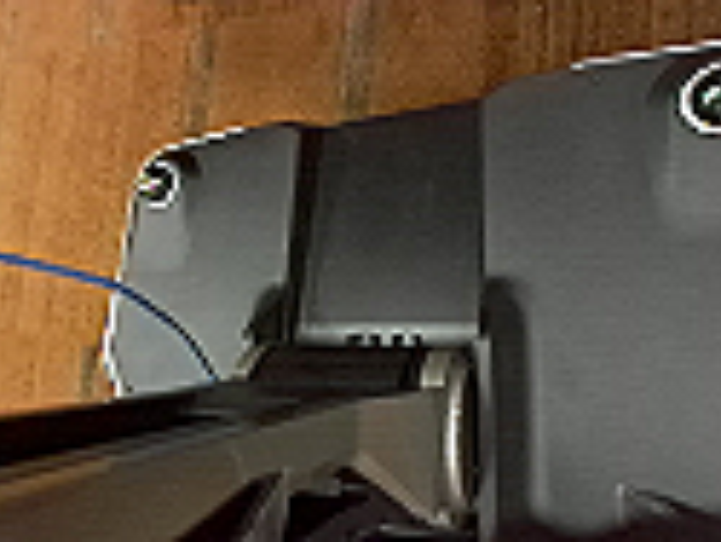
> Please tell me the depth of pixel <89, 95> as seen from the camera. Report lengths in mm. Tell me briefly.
Somewhere near 1131 mm.
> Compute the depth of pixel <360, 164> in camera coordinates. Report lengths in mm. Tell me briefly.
Somewhere near 539 mm.
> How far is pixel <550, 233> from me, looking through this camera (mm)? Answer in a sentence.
The depth is 399 mm.
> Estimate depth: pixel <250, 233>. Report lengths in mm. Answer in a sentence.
It's about 527 mm away.
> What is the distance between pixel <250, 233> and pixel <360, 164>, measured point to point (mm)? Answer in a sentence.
The distance is about 132 mm.
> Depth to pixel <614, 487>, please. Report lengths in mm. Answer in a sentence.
The camera is 351 mm from pixel <614, 487>.
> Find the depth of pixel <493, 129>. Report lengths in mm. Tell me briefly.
434 mm, roughly.
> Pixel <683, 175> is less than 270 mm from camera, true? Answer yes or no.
No
